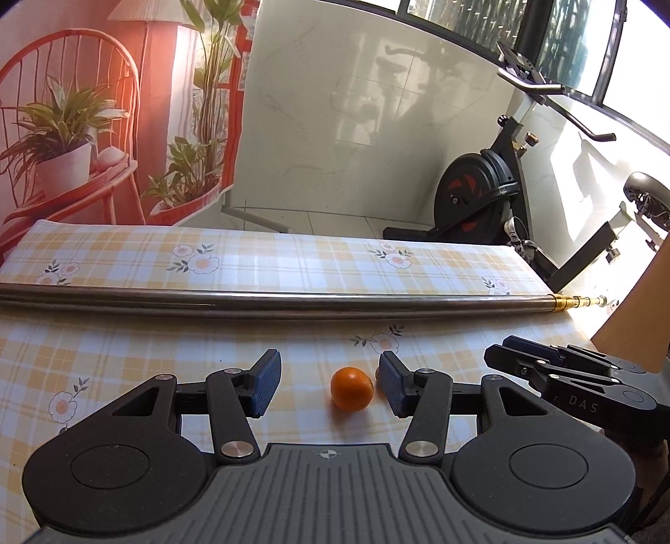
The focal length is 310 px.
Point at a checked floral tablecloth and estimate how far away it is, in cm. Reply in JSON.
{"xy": [168, 343], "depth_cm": 26.1}
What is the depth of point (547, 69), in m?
1.037
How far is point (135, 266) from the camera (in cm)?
32.4
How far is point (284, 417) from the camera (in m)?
0.237
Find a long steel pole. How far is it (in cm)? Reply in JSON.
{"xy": [293, 304], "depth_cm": 30.4}
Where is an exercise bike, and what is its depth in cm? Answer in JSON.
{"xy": [482, 197], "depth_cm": 108.6}
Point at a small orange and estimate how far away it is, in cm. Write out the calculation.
Position in the image: (352, 388)
Edge pixels: (330, 392), (373, 386)
Apparent size = sqrt((373 - 330)^2 + (392 - 386)^2) = 43 px
True size: about 3.6 cm
Distance from the camera = focal length * true size / apparent size = 310 * 3.6 / 43 = 26.0 cm
